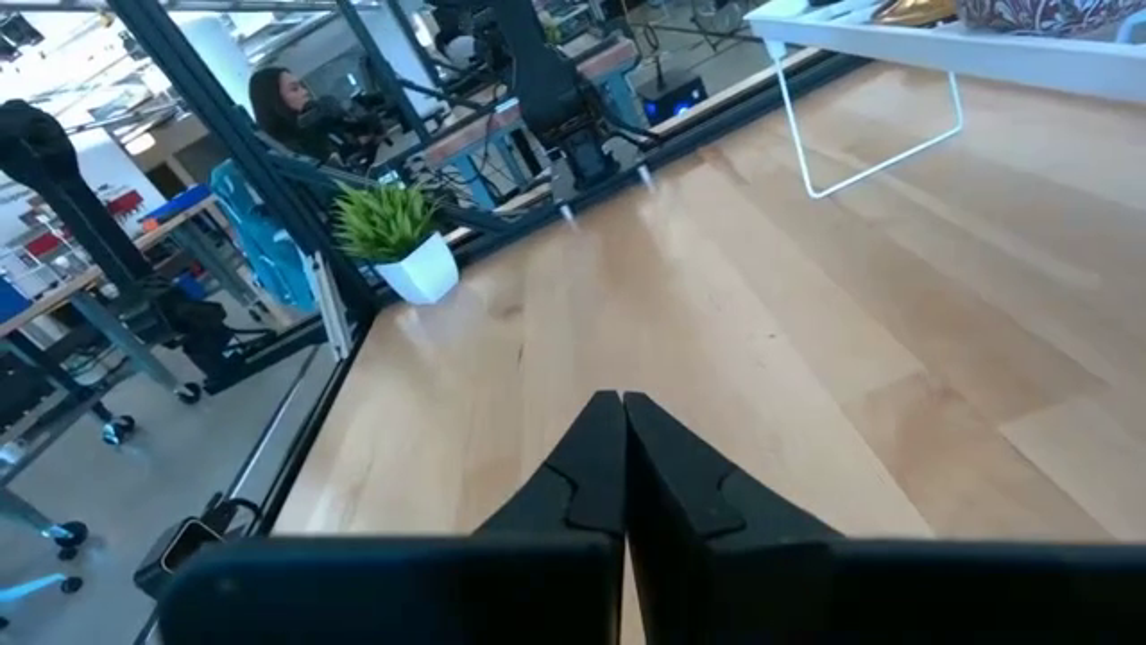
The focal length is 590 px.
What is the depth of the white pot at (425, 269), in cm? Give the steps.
True size ~ 8.3 cm
Opposite edges: (395, 290), (454, 257)
Apparent size = sqrt((454 - 395)**2 + (290 - 257)**2) = 68 px
Depth = focal length * true size / apparent size = 590 * 8.3 / 68 = 72.0 cm
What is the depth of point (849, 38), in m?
0.29
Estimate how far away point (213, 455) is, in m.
2.96
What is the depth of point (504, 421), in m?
0.44
